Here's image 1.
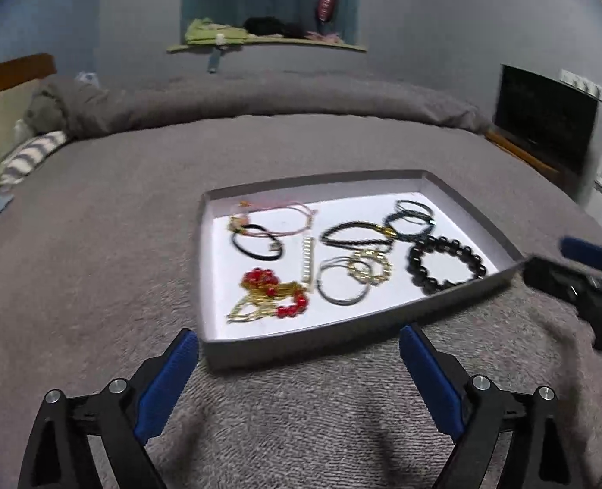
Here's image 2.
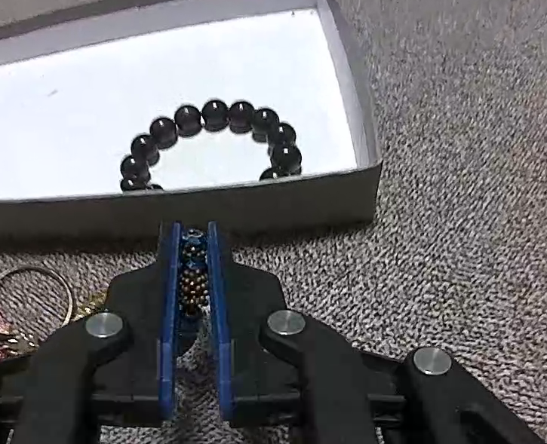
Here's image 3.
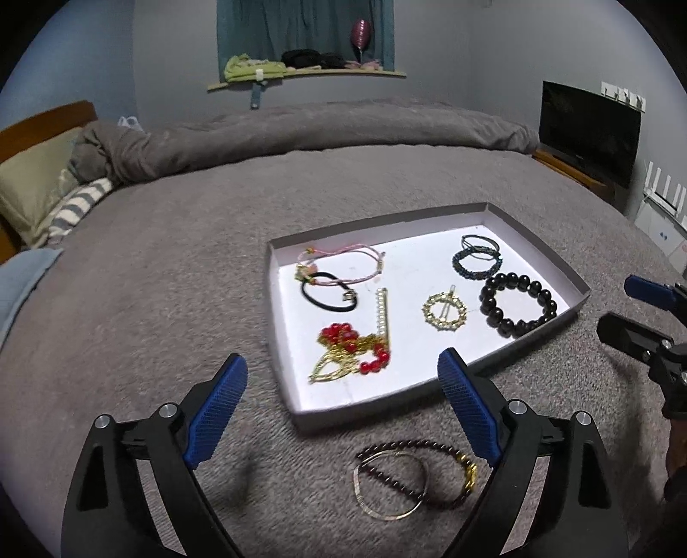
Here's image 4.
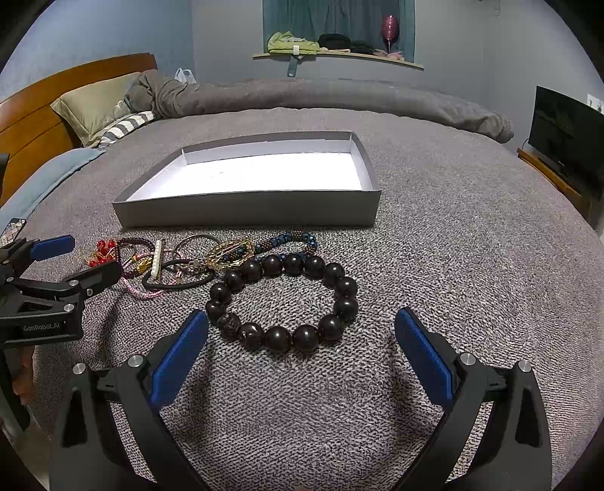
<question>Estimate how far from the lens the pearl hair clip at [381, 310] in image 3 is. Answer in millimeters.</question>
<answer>223</answer>
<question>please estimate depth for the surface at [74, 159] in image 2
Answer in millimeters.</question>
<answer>238</answer>
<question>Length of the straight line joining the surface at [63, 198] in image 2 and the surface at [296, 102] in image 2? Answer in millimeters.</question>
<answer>133</answer>
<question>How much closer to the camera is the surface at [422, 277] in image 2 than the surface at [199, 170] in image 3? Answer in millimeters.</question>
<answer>445</answer>
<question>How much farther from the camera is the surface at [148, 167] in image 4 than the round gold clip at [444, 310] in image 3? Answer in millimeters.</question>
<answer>157</answer>
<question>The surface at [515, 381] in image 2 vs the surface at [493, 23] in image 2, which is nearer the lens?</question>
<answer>surface at [515, 381] in image 2</answer>
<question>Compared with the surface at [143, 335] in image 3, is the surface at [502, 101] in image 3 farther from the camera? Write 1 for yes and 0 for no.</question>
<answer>1</answer>
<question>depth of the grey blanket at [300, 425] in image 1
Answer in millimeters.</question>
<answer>127</answer>
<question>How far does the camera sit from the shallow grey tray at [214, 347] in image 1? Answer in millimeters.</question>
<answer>134</answer>
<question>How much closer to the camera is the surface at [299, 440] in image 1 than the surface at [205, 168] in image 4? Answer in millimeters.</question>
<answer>210</answer>
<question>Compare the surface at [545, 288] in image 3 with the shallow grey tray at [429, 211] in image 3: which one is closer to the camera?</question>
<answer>surface at [545, 288] in image 3</answer>
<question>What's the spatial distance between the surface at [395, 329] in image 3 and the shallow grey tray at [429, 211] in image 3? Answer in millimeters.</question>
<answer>160</answer>
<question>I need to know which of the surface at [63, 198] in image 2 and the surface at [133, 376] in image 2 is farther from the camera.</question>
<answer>surface at [63, 198] in image 2</answer>
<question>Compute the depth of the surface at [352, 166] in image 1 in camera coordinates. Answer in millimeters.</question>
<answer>411</answer>
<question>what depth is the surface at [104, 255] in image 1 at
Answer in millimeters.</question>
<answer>230</answer>
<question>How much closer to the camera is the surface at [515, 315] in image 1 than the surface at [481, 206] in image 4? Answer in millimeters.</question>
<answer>42</answer>
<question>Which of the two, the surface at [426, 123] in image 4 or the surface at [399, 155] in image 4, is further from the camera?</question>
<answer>surface at [426, 123] in image 4</answer>
